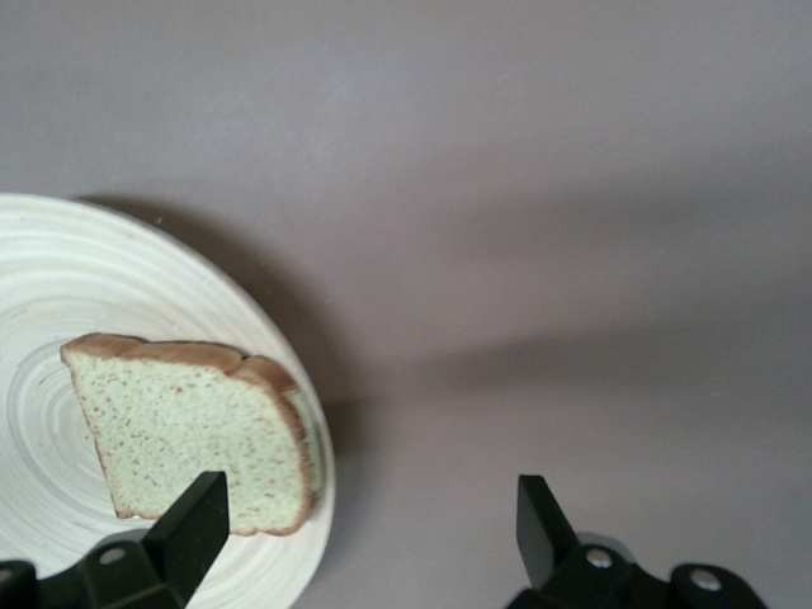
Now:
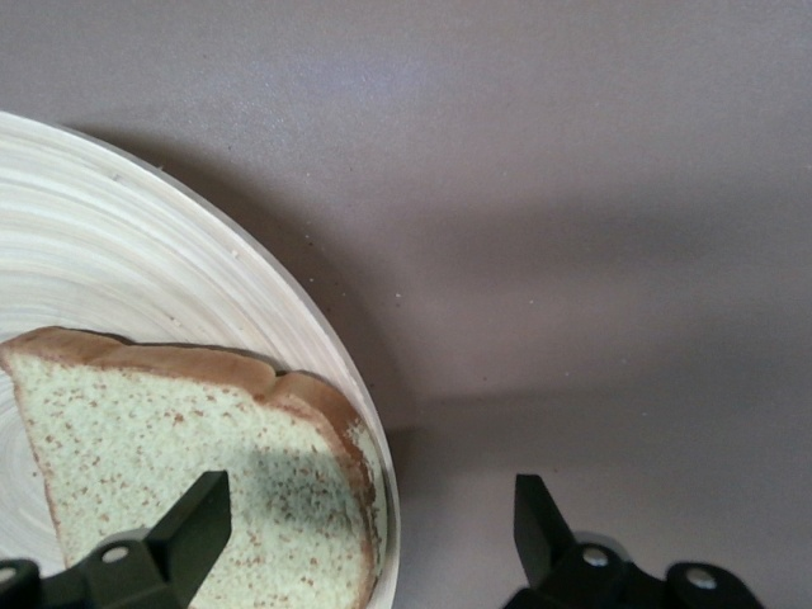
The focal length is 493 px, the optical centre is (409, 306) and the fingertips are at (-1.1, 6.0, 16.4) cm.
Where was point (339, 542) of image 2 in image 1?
[286, 466]
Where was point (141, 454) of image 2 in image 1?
[157, 416]
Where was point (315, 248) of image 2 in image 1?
[268, 270]
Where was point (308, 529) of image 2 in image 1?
[266, 459]
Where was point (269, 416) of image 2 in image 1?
[234, 385]
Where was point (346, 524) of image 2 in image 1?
[288, 453]
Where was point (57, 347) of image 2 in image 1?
[98, 346]
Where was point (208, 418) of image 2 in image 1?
[197, 388]
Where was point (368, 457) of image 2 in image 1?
[300, 409]
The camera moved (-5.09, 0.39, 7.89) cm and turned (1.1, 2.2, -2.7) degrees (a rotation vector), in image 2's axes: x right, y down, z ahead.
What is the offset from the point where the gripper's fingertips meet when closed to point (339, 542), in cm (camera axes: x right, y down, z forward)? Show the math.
In image 1: (286, 466)
Lens distortion: small
With the camera's turn undone = (286, 466) rotated by (-1.1, -2.2, 2.7) degrees = (257, 472)
Shift in x = 257 - 339 = -82 px
Pixels from centre = 257 - 409 = -152 px
Depth = (focal length · move right - pixels from centre · move ahead) / shift = (493 · (-5.09) - (-152) · 7.89) / (-82) = (-2509.37 - (-1199.28)) / (-82) = -1310.09 / (-82) = 16.0 cm
Right of the camera = (x - centre x) · depth / focal length = (339 - 409) · 16.0 / 493 = -2.3 cm
Down from the camera = (y - centre y) · depth / focal length = (542 - 306) · 16.0 / 493 = 7.7 cm
From the fingertips = (right, down, depth) - fingertips = (-2.3, 7.7, 16.0) - (-1.1, 6.0, 16.4) = (-1.2, 1.7, -0.4) cm
Between the fingers? maybe
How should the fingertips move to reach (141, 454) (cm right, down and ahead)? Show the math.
In image 1: (157, 416)
Lens distortion: small
With the camera's turn undone = (157, 416) rotated by (-1.1, -2.2, 2.7) degrees = (126, 416)
Shift in y = 416 - 454 = -38 px
Pixels from centre = 416 - 306 = 110 px
Depth = (focal length · move down - pixels from centre · move ahead) / shift = (493 · 0.39 - 110 · 7.89) / (-38) = (192.27 - 867.9) / (-38) = -675.63 / (-38) = 17.8 cm
Right of the camera = (x - centre x) · depth / focal length = (141 - 409) · 17.8 / 493 = -9.7 cm
Down from the camera = (y - centre y) · depth / focal length = (454 - 306) · 17.8 / 493 = 5.3 cm
From the fingertips = (right, down, depth) - fingertips = (-9.7, 5.3, 17.8) - (-1.1, 6.0, 16.4) = (-8.6, -0.7, 1.4) cm
Between the fingers? no
